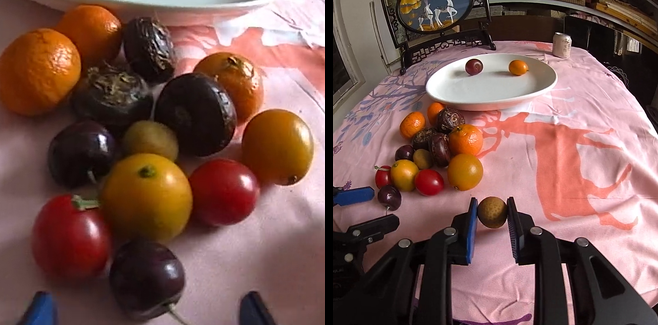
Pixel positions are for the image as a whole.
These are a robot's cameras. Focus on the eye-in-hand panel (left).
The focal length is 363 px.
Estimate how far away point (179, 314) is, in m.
0.137
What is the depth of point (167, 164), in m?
0.135
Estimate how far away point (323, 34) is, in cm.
26.6
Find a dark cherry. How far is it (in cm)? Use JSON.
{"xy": [146, 280], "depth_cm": 11.6}
